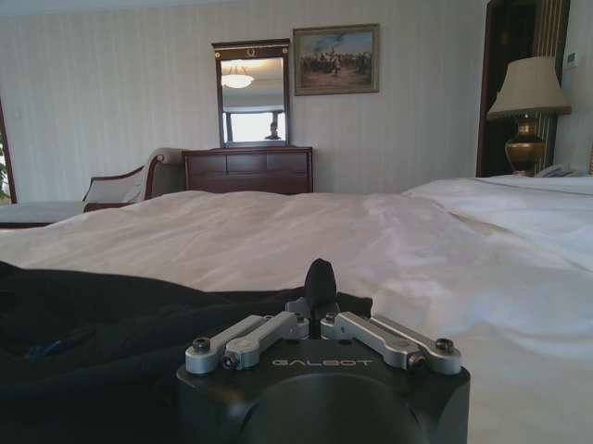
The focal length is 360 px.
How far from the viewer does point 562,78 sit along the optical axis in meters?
2.211

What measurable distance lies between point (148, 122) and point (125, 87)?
0.417 meters

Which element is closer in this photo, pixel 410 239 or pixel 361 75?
pixel 410 239

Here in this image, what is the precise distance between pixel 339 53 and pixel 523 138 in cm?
191.2

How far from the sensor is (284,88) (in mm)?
3513

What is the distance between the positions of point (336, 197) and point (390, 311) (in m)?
1.098

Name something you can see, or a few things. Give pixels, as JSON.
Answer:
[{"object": "T-shirt", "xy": [112, 315]}]

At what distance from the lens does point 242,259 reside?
0.599 m

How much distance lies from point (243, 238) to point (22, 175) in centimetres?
431.9

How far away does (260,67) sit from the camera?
3.489m

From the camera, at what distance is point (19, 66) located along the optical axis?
372.5 centimetres

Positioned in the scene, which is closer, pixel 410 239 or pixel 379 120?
pixel 410 239

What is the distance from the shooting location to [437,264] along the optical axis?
0.562 metres

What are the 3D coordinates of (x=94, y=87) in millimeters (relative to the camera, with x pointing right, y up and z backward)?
(-2026, 1419, -3698)

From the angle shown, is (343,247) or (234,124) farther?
(234,124)

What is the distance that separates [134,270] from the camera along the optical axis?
1.814 ft

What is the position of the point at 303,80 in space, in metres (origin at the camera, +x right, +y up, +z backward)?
(0.110, 1.406, -3.500)

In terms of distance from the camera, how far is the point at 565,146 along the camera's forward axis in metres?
2.188
